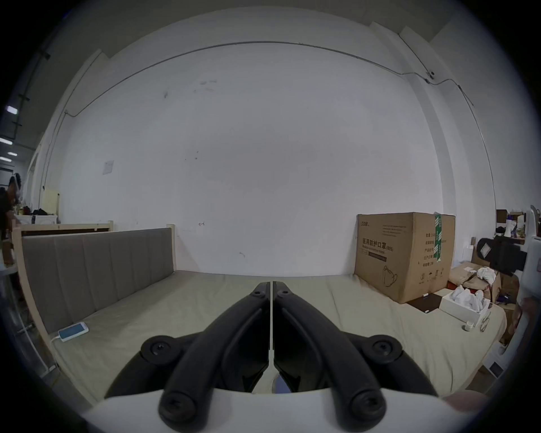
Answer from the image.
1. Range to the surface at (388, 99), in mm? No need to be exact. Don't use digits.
one thousand two hundred thirty-seven millimetres
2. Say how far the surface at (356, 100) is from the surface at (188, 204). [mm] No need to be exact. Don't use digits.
one thousand nine hundred twenty-five millimetres
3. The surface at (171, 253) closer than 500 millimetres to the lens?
no
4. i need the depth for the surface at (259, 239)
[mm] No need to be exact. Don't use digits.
one thousand two hundred two millimetres
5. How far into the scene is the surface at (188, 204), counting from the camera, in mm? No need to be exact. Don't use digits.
one thousand one hundred ninety-seven millimetres
